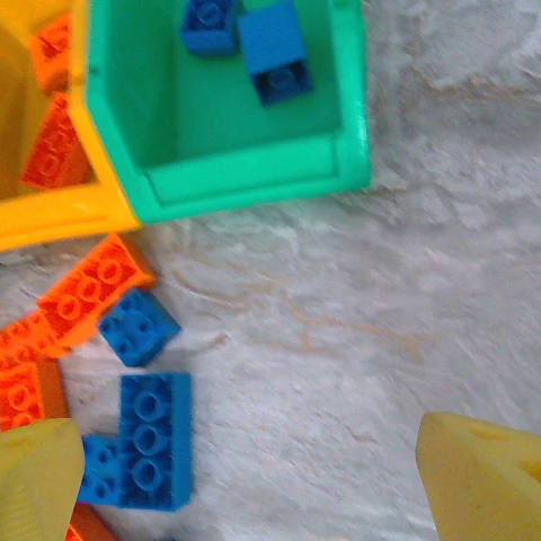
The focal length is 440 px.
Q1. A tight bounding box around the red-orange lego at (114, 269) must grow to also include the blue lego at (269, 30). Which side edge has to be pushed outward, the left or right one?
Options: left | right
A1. right

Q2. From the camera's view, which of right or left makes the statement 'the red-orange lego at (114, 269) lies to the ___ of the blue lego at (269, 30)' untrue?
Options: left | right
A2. right

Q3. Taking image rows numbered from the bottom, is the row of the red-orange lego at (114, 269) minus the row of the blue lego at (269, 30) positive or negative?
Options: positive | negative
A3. negative

